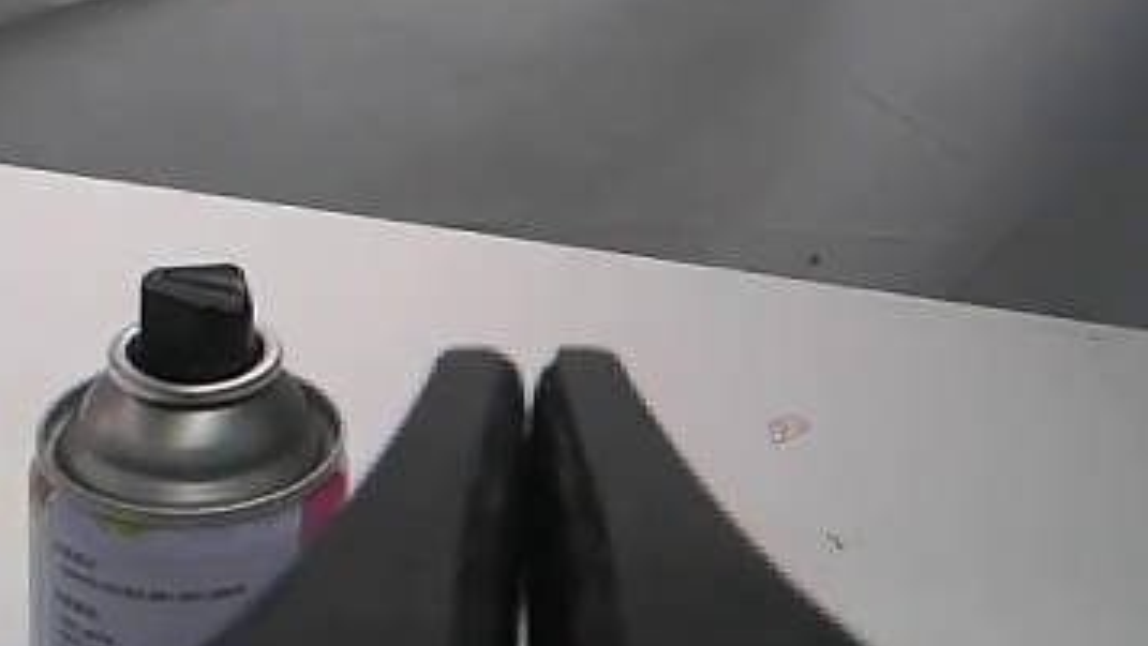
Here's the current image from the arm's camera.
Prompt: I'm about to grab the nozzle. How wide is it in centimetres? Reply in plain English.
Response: 2.1 centimeters or so.

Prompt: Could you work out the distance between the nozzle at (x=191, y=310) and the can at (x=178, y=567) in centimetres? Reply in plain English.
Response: It comes to 4.5 centimeters.

